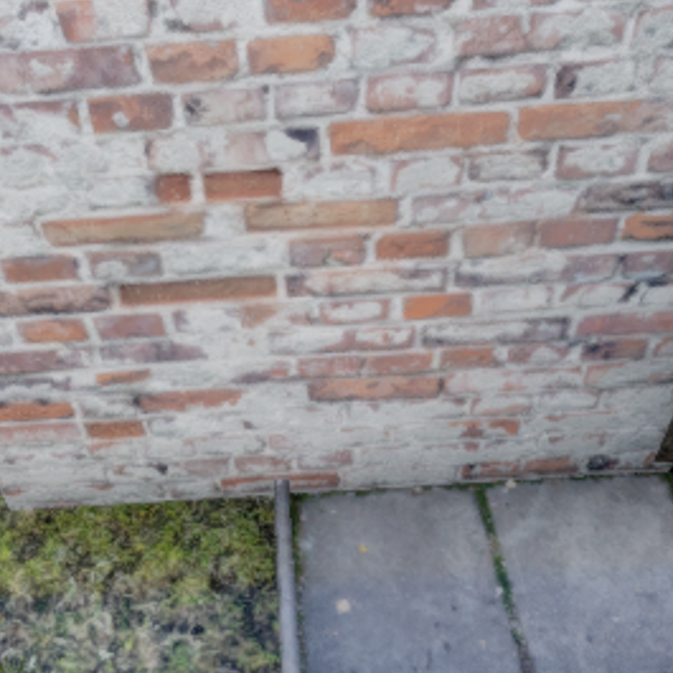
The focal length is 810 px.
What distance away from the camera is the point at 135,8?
7.77 feet

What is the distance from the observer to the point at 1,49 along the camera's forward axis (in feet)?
7.92

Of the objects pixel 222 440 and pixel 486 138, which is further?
pixel 222 440

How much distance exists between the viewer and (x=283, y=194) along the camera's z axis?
2.98 m

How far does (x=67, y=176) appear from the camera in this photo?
2.81 meters

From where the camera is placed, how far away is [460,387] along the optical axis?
3.94 metres

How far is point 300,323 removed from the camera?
351cm

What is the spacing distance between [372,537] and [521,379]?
1.13m

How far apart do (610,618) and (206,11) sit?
129 inches

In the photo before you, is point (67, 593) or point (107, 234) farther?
point (67, 593)

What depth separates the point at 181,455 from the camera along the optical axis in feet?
13.6

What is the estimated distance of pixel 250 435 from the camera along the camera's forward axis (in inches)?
160

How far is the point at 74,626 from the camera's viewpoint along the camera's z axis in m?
4.00

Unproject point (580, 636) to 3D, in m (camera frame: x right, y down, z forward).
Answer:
(1.07, 1.31, 4.05)

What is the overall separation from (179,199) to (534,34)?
136cm

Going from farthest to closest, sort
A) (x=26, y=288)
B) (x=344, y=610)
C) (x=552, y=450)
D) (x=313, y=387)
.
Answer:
(x=552, y=450) → (x=344, y=610) → (x=313, y=387) → (x=26, y=288)

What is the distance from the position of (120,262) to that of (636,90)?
6.53ft

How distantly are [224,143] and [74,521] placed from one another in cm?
248

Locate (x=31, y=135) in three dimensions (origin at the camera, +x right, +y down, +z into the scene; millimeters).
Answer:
(-1066, -701, 2668)

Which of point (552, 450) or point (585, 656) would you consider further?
point (552, 450)

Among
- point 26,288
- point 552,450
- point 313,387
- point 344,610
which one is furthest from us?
point 552,450

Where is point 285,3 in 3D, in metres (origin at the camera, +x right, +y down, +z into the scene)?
(-0.16, -1.04, 2.42)

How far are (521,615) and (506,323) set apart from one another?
1.41m
